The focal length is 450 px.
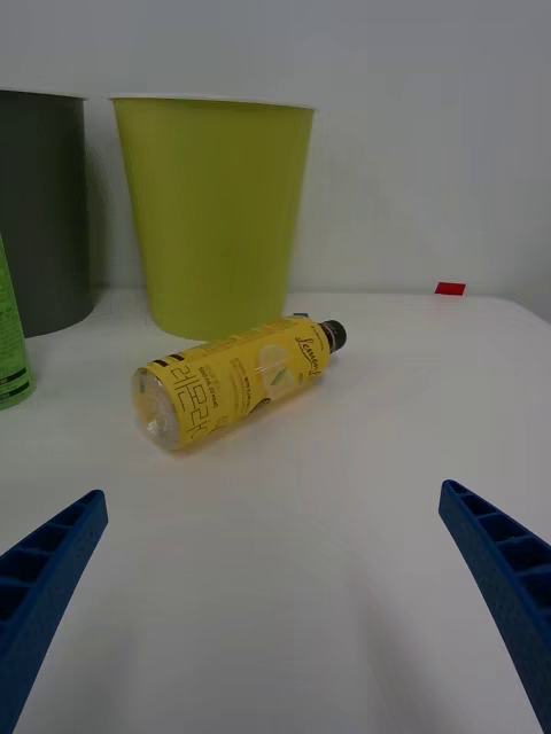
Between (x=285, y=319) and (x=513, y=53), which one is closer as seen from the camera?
(x=285, y=319)

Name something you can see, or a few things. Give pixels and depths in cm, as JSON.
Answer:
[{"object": "light green bin", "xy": [214, 218], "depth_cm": 41.7}, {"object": "gray bin", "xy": [39, 213], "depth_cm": 42.9}, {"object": "yellow bottle", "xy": [235, 382], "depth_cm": 32.2}]

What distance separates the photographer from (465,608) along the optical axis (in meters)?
0.228

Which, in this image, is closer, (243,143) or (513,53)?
(243,143)

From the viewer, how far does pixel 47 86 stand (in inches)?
19.71

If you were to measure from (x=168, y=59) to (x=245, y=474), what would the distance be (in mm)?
469

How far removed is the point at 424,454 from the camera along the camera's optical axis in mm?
337

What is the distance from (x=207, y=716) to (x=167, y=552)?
8.5cm

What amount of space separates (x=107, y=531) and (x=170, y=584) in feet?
0.176

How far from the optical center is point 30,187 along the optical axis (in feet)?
1.352

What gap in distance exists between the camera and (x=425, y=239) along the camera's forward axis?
0.630m

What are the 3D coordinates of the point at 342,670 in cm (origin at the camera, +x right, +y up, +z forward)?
(3.1, -13.5, 19.9)

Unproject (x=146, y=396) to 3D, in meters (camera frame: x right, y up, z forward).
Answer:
(-0.088, -0.020, 0.312)

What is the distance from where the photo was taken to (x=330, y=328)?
1.374ft

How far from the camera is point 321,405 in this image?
38.9cm

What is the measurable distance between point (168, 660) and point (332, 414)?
22.2 cm

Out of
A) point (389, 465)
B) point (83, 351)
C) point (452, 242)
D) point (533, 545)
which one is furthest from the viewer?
point (452, 242)

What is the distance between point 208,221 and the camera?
418 millimetres
